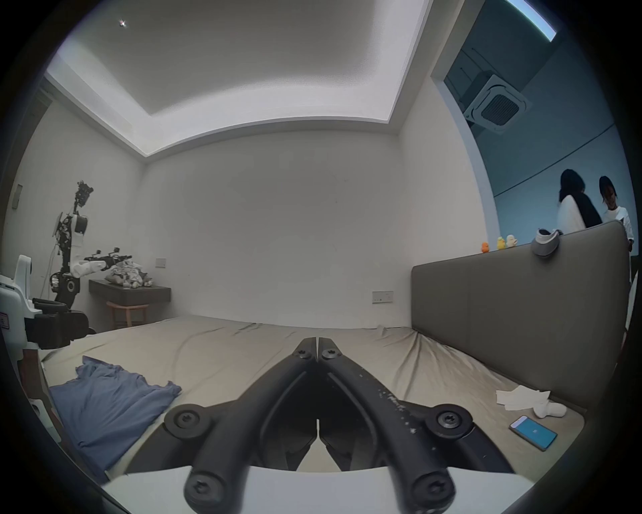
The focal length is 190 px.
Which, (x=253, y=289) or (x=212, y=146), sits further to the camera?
(x=212, y=146)

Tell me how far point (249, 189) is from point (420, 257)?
158.1 centimetres

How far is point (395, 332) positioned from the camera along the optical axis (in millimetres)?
1275

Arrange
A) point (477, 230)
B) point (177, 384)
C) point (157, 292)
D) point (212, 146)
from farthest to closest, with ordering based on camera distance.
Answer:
point (212, 146) → point (157, 292) → point (477, 230) → point (177, 384)

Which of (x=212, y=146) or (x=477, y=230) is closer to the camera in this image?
(x=477, y=230)

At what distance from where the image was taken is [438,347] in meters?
0.867

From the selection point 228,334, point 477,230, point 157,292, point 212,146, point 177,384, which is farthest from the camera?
point 212,146

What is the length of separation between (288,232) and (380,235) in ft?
2.483

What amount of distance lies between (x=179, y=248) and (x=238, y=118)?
1486mm

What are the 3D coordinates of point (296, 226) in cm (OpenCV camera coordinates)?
(-20.3, -25.3, 152.7)

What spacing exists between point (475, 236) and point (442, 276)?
0.318m

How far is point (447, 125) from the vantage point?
2.681ft

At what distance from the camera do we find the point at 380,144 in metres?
1.604

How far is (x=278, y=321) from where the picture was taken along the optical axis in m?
1.449

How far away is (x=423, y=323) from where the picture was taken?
3.833 ft

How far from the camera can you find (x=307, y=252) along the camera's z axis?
1.503 meters

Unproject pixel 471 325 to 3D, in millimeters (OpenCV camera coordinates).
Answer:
(697, 313, 660)

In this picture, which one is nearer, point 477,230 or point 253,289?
point 477,230

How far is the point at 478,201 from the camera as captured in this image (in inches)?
27.53

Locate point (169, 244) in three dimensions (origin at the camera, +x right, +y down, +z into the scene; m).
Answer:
(-1.568, -0.136, 1.545)

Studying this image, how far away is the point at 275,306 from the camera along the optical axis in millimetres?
1463

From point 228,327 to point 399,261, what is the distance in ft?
4.755

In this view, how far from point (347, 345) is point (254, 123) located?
2067 millimetres
